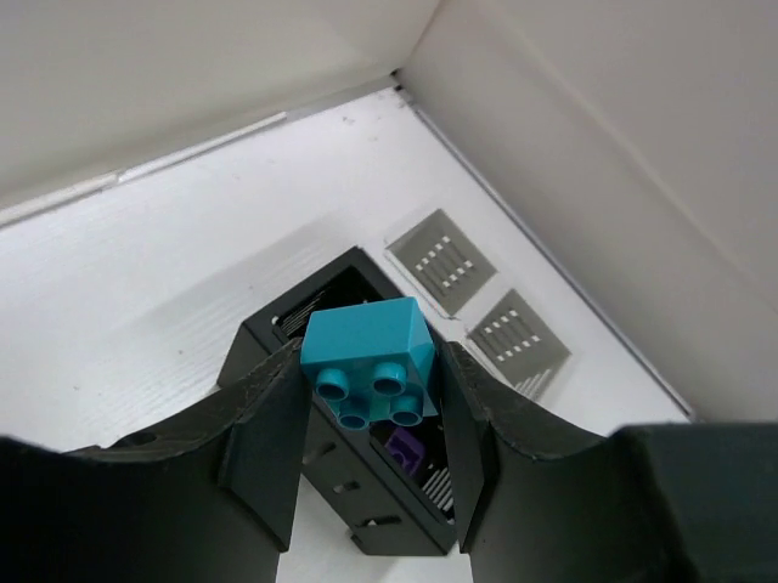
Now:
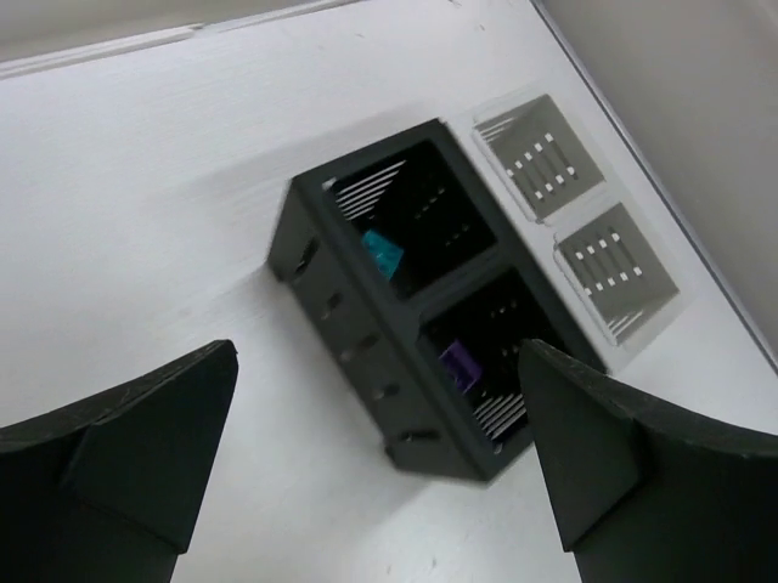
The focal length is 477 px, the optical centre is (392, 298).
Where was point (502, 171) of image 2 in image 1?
[414, 280]
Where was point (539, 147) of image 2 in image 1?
[439, 246]
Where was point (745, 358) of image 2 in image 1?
[638, 385]
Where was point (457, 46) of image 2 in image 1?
[357, 158]
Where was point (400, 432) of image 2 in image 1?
[363, 520]
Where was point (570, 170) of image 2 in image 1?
[468, 264]
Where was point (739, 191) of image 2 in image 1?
[605, 247]
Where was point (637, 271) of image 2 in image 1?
[536, 339]
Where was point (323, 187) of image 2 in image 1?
[271, 324]
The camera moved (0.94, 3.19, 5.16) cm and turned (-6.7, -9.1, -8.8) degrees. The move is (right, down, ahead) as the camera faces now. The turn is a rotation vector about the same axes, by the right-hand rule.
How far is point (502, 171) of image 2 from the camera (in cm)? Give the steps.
In image 1: (414, 280)
Lens distortion: small
Without the rotation = (414, 280) rotated by (6.7, 9.1, 8.8) degrees = (499, 232)
Parallax in y = 232 - 171 = 61 px
Pixels from centre = 232 - 298 = -66 px
Depth = (focal length * move down - pixels from centre * move ahead) / parallax = (477 * 3.19 - (-66) * 5.16) / 61 = (1521.63 - (-340.56)) / 61 = 1862.19 / 61 = 30.5 cm
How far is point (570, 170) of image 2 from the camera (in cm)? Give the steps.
In image 1: (468, 264)
Lens distortion: small
Without the rotation = (468, 264) rotated by (6.7, 9.1, 8.8) degrees = (559, 224)
Parallax in y = 224 - 170 = 54 px
Pixels from centre = 224 - 298 = -74 px
Depth = (focal length * move down - pixels from centre * move ahead) / parallax = (477 * 3.19 - (-74) * 5.16) / 54 = (1521.63 - (-381.84)) / 54 = 1903.47 / 54 = 35.2 cm
